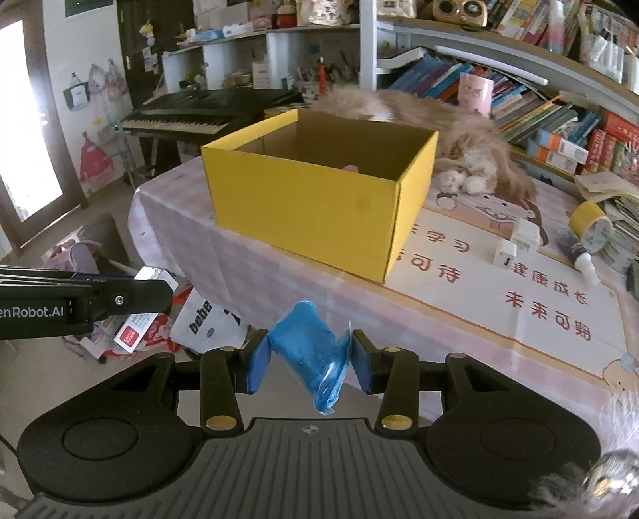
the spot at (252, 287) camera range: 41.2 cm
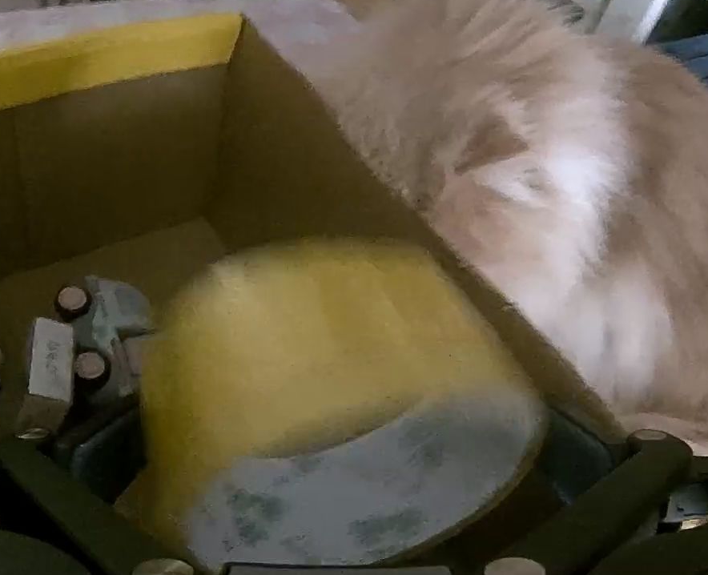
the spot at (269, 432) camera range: 8.8 cm
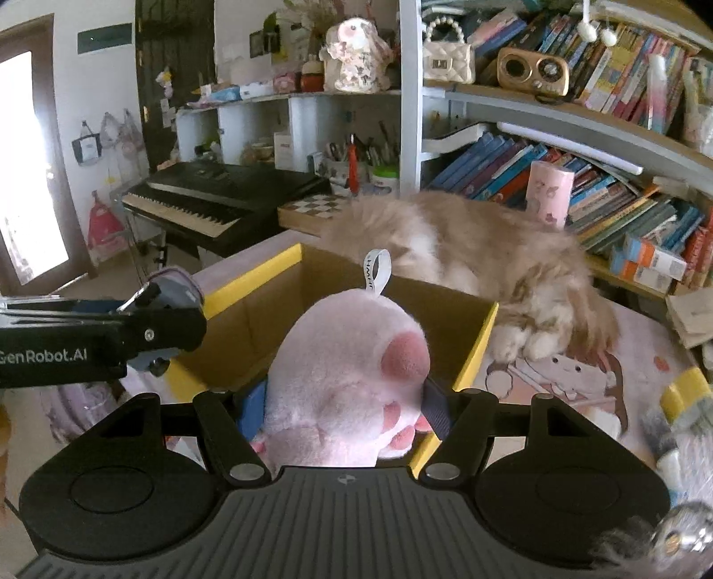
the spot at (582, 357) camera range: 37.2 cm
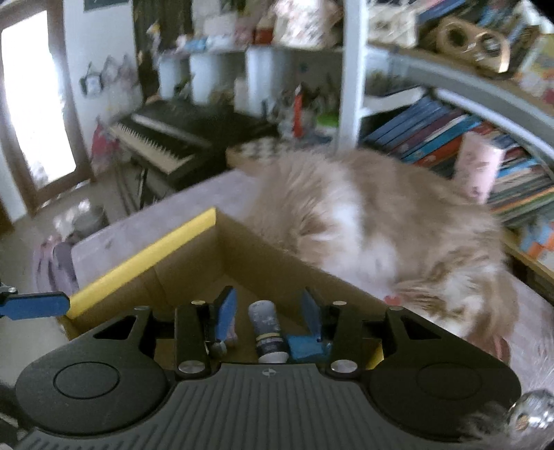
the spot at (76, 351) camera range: 5.0 cm
